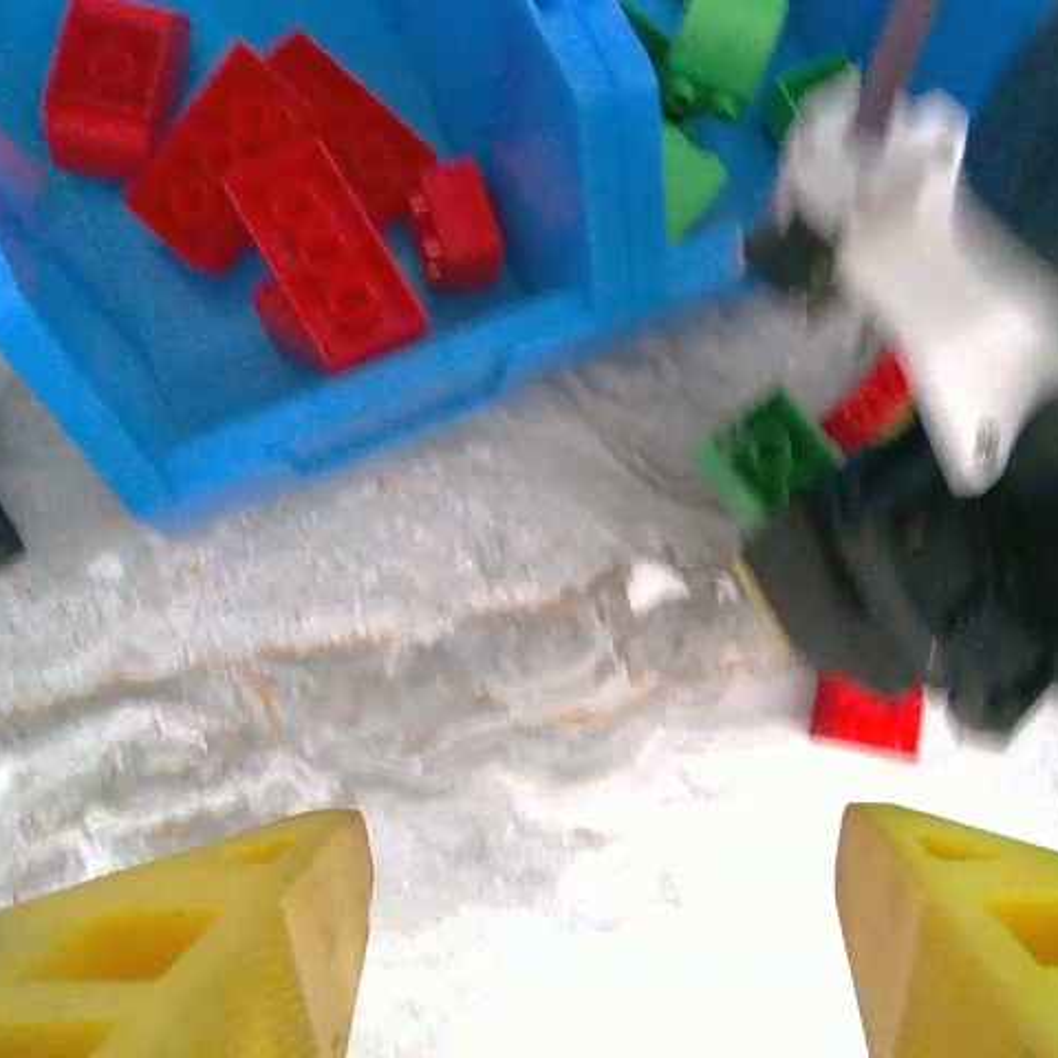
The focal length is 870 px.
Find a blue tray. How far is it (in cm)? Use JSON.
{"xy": [109, 364], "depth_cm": 22.8}
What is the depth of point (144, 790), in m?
0.267
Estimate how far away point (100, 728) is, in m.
0.268
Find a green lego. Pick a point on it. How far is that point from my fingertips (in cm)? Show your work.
Where the fingertips would meet: at (600, 855), depth ≈ 9.3 cm
Green lego: at (801, 78), depth ≈ 31.8 cm
Forward = object depth - fingertip depth = 31.8 - 9.3 = 22.5 cm
Right of the fingertips ≈ 7.8 cm
Down from the fingertips ≈ -20.3 cm
Distance = √(forward² + right² + down²) = √(22.5² + 7.8² + (-20.3)²) = 31.3 cm
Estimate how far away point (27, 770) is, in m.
0.262
